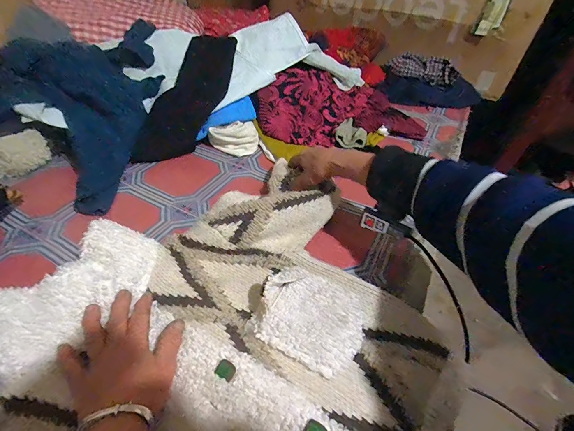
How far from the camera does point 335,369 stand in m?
0.322

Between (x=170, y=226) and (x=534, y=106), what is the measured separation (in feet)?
2.720

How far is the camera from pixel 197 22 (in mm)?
1034

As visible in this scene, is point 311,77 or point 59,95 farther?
point 311,77

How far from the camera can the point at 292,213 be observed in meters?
0.442

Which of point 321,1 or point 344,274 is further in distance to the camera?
point 321,1

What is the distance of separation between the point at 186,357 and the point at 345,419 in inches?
7.02

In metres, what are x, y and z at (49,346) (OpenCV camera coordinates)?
(-0.260, 0.144, 0.325)

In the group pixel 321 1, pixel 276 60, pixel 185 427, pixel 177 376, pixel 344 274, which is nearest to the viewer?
pixel 185 427

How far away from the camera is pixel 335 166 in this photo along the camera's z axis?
1.453 ft

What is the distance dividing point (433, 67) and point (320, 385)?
1054 mm

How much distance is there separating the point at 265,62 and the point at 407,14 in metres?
0.598

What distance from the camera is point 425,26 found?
102.0 cm

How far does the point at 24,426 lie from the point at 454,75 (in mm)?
1233

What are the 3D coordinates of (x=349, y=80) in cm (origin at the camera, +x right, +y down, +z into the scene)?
(16.9, -36.3, 79.8)

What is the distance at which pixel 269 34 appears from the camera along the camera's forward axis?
74.6 centimetres

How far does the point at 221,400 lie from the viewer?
0.974 feet

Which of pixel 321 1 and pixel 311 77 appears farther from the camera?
pixel 321 1

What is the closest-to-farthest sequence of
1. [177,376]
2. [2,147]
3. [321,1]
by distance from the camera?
[177,376] → [2,147] → [321,1]

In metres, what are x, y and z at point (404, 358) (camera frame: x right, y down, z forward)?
(0.134, 0.163, 0.338)

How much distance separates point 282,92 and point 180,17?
52.9cm

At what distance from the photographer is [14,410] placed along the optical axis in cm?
28.8

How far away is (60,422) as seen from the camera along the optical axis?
287 mm
